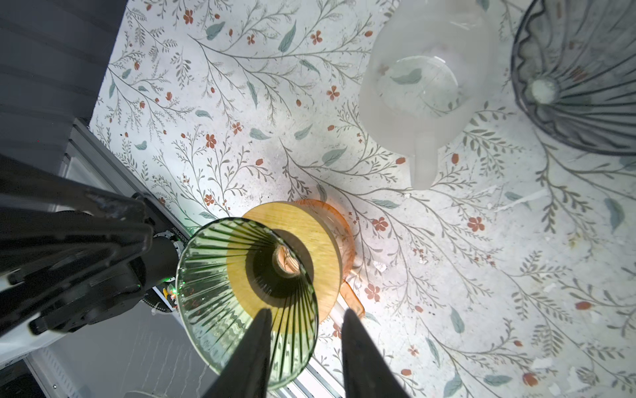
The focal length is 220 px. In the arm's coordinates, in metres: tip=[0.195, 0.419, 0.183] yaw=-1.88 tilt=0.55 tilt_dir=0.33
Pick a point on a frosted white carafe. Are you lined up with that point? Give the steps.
Frosted white carafe: at (426, 86)
Spot straight below the gripper: (339, 265)
Error right in the image ≈ 0.069 m
Error up in the image ≈ 0.146 m
Image right, in the arm's axes = (cos(yaw), sin(yaw)) = (cos(-1.88), sin(-1.88)) = (-0.304, -0.953)
Image up, in the arm's axes = (-sin(yaw), cos(yaw)) = (0.953, -0.304)
Move = error right · image right + error up · image up = 0.069 · (-0.304, -0.953) + 0.146 · (0.953, -0.304) = (0.118, -0.110) m
Target = tip + move = (0.195, 0.419) + (0.118, -0.110) = (0.313, 0.309) m
Length of the move = √(0.118² + (-0.110)²) = 0.161 m
Lined up (within 0.02 m)? 0.161 ≥ 0.02, so no
